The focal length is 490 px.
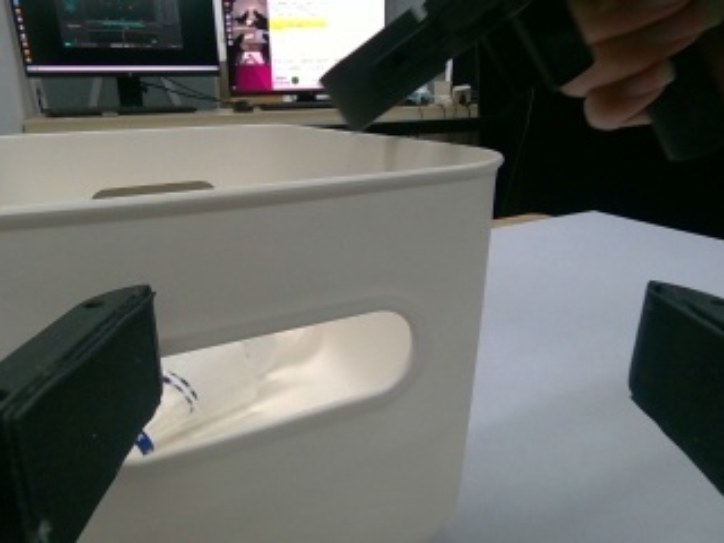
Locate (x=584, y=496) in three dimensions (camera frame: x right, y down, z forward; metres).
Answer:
(0.097, 0.099, 0.217)

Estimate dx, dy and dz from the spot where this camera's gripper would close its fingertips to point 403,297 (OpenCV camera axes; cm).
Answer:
(0.7, 0.0, 2.5)

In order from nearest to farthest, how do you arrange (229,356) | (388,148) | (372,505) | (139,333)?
(139,333), (372,505), (388,148), (229,356)

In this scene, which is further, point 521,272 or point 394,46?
point 521,272

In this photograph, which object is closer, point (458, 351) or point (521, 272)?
point (458, 351)

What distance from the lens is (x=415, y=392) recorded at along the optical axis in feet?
0.506

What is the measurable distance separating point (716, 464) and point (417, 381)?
0.085 metres

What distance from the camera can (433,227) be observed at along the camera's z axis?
13.8 centimetres

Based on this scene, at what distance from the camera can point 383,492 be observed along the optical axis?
16.1 cm

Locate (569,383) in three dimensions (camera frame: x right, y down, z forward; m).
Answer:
(0.125, 0.068, 0.302)

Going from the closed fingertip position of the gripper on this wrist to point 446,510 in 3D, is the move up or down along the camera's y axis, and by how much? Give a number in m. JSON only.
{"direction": "down", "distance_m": 0.084}

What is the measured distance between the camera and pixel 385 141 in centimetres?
22.6

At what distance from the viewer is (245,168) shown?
0.351 metres

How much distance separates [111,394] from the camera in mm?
69

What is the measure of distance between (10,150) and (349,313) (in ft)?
0.861

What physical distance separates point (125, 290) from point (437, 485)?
135 mm

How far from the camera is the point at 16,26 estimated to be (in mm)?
1343

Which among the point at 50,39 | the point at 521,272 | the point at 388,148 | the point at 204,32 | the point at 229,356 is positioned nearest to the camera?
the point at 388,148

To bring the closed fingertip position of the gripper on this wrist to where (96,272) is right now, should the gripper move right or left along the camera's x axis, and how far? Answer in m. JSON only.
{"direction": "left", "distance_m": 0.060}

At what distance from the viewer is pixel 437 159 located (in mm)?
192

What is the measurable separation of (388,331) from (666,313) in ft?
0.562

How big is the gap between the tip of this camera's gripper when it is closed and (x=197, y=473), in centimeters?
6.5

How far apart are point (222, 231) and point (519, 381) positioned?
0.810 ft

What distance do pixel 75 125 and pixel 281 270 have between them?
1.388 metres

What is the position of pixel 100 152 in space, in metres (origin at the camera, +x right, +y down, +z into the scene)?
(-0.168, -0.076, 0.307)

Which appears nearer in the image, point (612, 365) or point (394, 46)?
point (394, 46)

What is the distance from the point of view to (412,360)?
150mm
